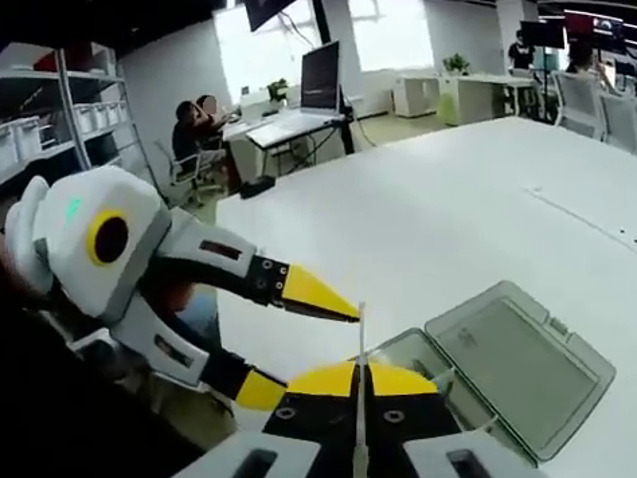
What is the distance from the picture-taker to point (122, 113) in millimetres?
2511

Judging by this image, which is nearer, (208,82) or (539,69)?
(539,69)

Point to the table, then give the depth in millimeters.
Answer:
(464, 219), 414 millimeters

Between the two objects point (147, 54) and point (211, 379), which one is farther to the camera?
point (147, 54)

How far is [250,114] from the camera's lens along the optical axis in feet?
8.614

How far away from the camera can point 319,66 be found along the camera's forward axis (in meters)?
0.843

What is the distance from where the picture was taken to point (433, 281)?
326 millimetres

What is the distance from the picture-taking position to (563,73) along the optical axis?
1.220 metres

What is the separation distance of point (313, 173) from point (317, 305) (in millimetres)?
637

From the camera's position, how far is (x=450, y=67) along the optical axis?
3.593m

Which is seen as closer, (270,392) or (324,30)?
(270,392)

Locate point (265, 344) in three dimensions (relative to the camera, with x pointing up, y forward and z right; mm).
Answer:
(-122, 311, -64)

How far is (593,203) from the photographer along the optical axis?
1.131 ft

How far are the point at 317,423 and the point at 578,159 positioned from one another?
863 mm

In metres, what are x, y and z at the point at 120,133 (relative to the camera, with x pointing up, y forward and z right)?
(1.290, 2.747, -2.530)

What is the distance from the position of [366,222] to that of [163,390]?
1.355 m

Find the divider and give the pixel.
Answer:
(360, 337)

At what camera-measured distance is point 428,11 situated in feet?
12.691

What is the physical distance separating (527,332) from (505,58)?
7.034m
